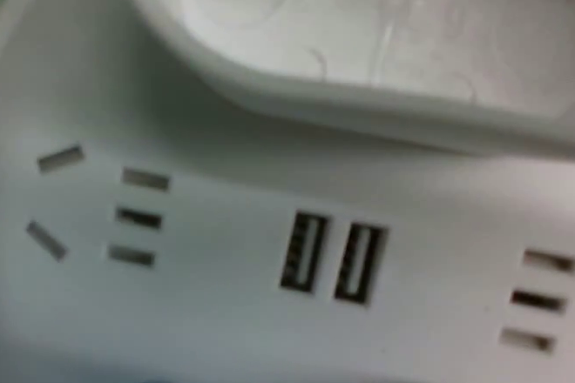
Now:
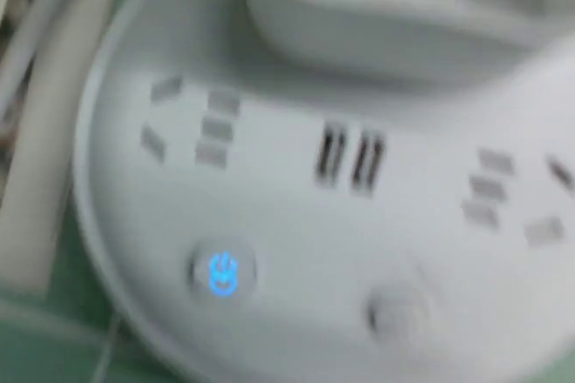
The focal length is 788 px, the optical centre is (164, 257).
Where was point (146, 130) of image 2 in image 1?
[33, 223]
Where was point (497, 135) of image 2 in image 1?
[553, 214]
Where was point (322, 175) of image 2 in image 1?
[296, 279]
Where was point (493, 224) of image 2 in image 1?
[546, 343]
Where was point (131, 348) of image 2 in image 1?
out of view
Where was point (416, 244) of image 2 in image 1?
[437, 374]
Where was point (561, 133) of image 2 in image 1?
out of view
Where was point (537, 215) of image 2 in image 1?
out of view
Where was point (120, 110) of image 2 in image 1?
out of view
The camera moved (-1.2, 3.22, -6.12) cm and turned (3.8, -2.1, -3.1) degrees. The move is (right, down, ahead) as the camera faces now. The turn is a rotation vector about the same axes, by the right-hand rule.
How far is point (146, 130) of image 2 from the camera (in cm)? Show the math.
Match in image 1: (33, 223)
Lens distortion: small
With the camera's turn undone = (33, 223) rotated by (-3.8, 2.1, 3.1) degrees = (63, 269)
Shift in y = 269 − 130 = 139 px
Pixels from centre = 269 − 257 = 12 px
Depth = (focal length × move down − pixels from centre × move ahead) / shift = (788 × 3.22 − 12 × (-6.12)) / 139 = (2537.36 − (-73.44)) / 139 = 2610.8 / 139 = 18.8 cm
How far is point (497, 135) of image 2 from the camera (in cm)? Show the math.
Match in image 1: (553, 214)
Lens distortion: small
With the camera's turn undone = (553, 214) rotated by (-3.8, 2.1, 3.1) degrees = (590, 288)
Shift in y = 288 − 135 = 153 px
Pixels from centre = 288 − 257 = 31 px
Depth = (focal length × move down − pixels from centre × move ahead) / shift = (788 × 3.22 − 31 × (-6.12)) / 153 = (2537.36 − (-189.72)) / 153 = 2727.08 / 153 = 17.8 cm
